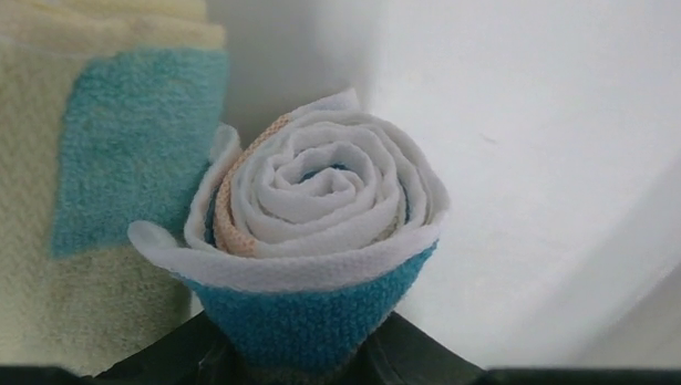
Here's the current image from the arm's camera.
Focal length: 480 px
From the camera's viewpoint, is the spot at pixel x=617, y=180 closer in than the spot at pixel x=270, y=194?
No
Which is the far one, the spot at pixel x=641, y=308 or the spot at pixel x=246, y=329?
Between the spot at pixel x=246, y=329 and the spot at pixel x=641, y=308, the one that lies farther from the camera is the spot at pixel x=641, y=308.
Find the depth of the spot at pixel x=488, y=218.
The picture puts the spot at pixel x=488, y=218 at a depth of 18.0 cm.
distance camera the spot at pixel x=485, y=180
The spot at pixel x=485, y=180 lies at roughly 17.2 cm from the camera.
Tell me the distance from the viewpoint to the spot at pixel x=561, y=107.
Looking through the camera, the spot at pixel x=561, y=107 is about 16.1 cm away.
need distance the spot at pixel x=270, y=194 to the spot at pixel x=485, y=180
The distance separating the spot at pixel x=270, y=194 and the spot at pixel x=485, y=180 is roughly 10.0 cm.
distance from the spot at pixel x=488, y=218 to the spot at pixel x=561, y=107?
A straight line from the spot at pixel x=488, y=218 to the spot at pixel x=561, y=107 would be 4.5 cm long.
